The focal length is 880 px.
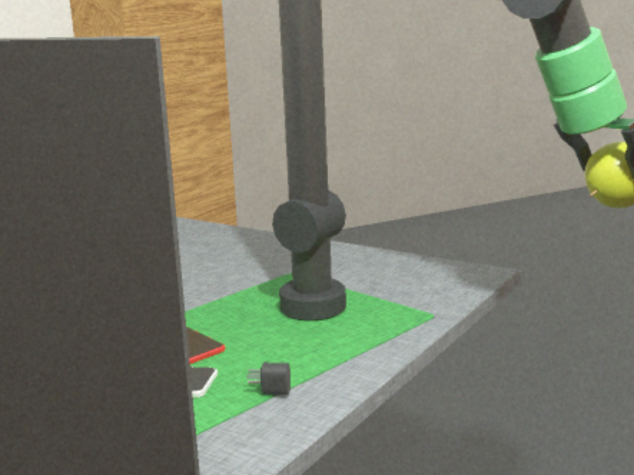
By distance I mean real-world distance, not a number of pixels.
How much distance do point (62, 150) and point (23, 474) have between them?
0.868ft

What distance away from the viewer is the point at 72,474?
680 millimetres

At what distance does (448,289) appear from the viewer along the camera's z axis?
1.349 metres

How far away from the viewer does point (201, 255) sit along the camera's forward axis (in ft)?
5.119

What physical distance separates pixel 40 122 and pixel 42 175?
1.44 inches

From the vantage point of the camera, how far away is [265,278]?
1432 mm

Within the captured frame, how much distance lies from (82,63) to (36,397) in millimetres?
254

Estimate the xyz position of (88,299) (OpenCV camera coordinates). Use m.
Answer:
(-0.162, 0.044, 0.630)

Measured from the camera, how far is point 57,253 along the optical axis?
62.5 centimetres

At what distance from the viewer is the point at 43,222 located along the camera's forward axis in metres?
0.620

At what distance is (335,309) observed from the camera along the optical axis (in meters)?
1.248

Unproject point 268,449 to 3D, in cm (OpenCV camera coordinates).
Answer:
(-5.1, 22.2, 91.8)

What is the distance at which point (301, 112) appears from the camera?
1.175m

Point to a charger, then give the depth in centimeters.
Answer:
(272, 378), 101.7 centimeters
